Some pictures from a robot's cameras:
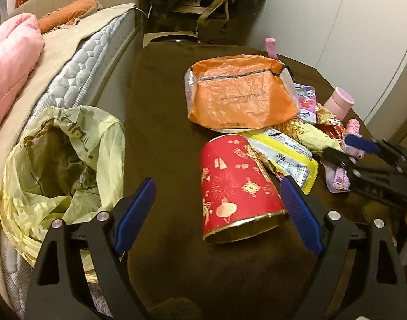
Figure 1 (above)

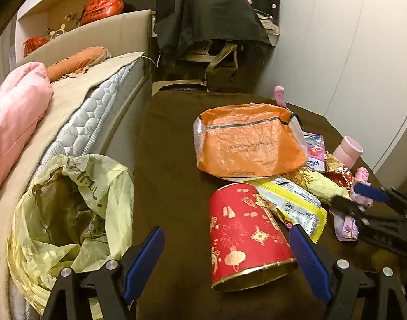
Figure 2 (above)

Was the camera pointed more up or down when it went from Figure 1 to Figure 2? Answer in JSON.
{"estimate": "up"}

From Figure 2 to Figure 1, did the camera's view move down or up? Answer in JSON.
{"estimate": "down"}

